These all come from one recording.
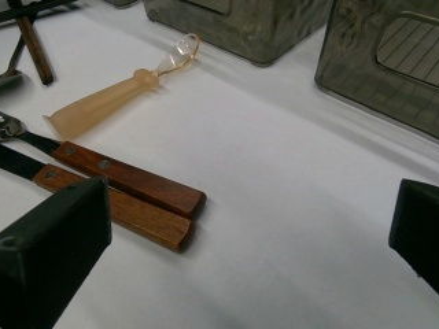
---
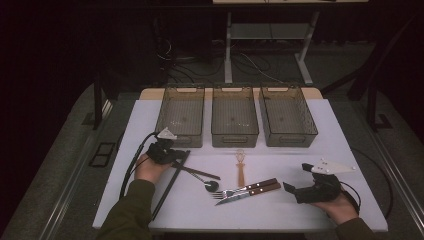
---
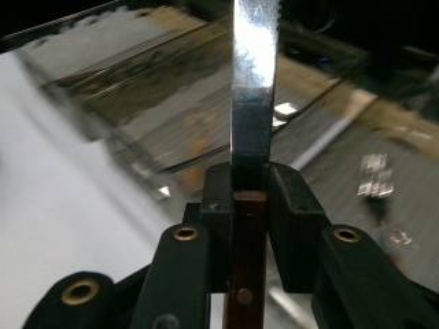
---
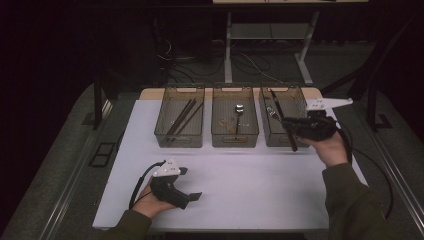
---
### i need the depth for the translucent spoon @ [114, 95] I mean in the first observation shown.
About 207 mm.

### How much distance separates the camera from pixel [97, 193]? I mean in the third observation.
297 mm, roughly.

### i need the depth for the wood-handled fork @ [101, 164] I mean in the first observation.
165 mm.

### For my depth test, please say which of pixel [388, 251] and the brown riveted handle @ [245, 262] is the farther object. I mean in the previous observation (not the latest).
Pixel [388, 251] is deeper.

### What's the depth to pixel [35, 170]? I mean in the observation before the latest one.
The depth is 319 mm.

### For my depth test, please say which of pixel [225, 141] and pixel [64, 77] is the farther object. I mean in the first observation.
Pixel [64, 77] is the farther one.

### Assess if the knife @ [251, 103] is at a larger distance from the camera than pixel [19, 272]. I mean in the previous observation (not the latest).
Nope.

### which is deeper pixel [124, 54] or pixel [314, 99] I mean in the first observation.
My answer is pixel [124, 54].

